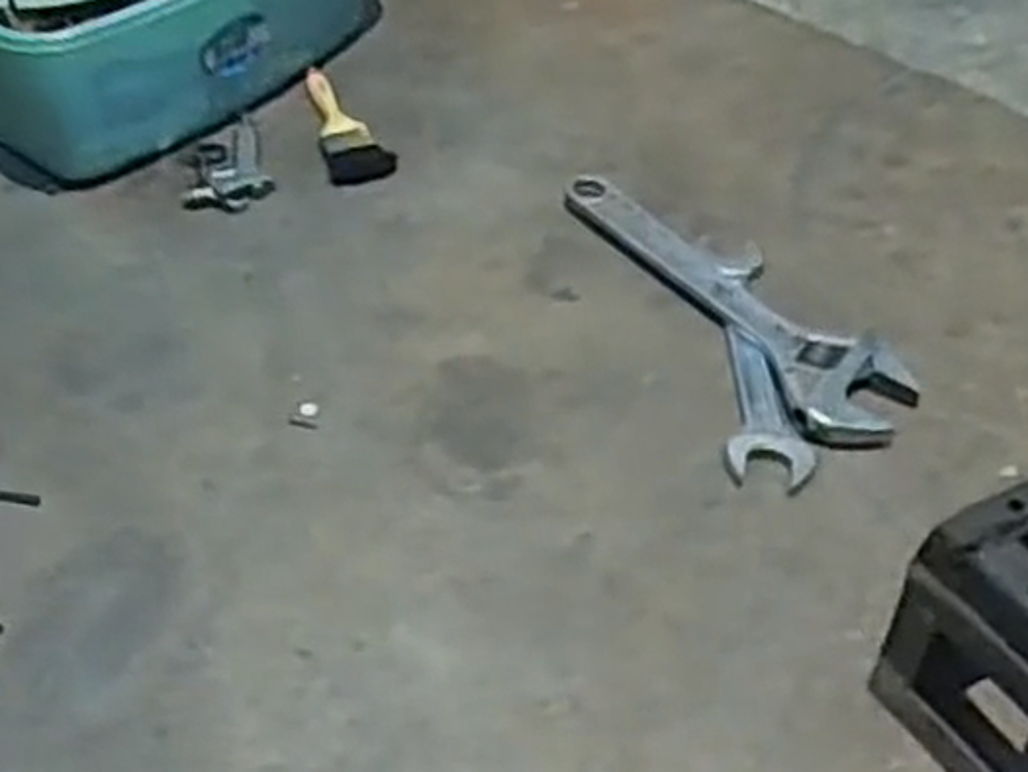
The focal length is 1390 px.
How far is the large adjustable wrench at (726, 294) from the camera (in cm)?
113.0
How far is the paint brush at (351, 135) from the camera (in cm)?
131.3
